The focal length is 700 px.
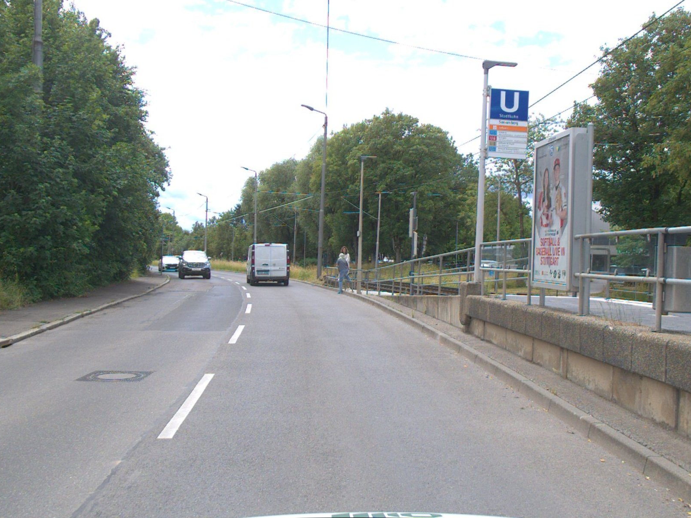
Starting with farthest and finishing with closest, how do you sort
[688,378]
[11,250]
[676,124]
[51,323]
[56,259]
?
[676,124] > [56,259] > [11,250] > [51,323] > [688,378]

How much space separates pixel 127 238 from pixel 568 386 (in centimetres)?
2231

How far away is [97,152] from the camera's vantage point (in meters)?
20.7

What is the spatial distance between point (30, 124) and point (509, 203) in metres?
36.7

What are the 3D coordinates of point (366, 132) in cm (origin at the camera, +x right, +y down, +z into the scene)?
(202, -1192, 6895)

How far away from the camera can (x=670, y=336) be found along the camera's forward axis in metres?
5.83

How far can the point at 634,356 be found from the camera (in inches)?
246

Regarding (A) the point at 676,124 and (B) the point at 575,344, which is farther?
(A) the point at 676,124

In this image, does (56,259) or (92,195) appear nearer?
(56,259)

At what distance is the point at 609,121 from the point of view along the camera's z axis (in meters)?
34.8

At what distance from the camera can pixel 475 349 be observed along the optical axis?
10637mm

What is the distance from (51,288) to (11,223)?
2061 millimetres

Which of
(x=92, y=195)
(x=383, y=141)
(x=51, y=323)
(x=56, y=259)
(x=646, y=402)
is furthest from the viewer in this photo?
(x=383, y=141)

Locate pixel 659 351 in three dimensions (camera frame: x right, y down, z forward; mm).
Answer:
(2622, 734, 5806)

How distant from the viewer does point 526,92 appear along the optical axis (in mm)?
12612

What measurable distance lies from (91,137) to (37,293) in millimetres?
5649

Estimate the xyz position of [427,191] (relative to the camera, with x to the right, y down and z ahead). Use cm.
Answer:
(787, -618, 6705)

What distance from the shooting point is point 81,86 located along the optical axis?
22296 millimetres

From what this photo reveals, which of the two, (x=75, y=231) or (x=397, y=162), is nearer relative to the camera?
(x=75, y=231)

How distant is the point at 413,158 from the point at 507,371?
66.2 metres

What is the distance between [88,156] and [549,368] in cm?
1638

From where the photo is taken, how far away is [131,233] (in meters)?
26.9

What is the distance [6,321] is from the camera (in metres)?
14.1
